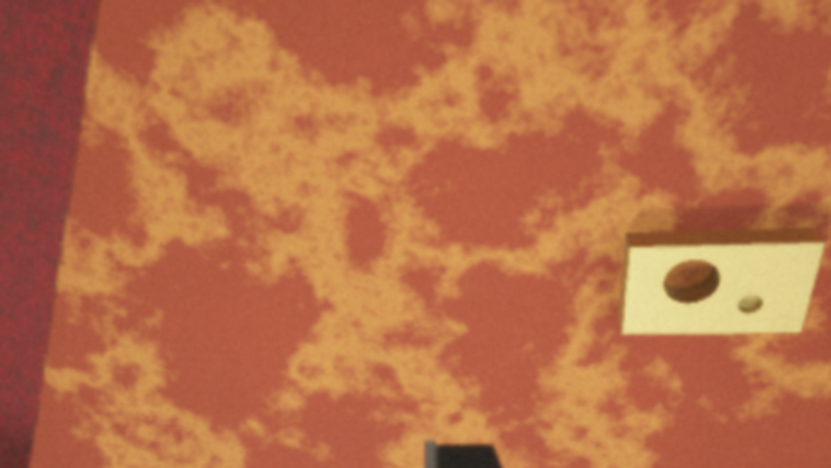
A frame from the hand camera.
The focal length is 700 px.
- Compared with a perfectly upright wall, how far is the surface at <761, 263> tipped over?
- 90 deg
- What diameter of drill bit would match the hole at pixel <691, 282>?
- 21 millimeters
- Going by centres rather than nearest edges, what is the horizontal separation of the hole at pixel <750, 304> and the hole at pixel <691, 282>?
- 26 millimeters
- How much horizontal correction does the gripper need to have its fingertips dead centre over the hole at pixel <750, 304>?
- 169 millimeters
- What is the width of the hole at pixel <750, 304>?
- 9 millimeters
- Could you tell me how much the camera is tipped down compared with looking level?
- 57 deg
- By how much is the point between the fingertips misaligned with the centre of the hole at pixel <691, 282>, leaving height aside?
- 144 millimeters
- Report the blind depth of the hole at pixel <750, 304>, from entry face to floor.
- 4 millimeters
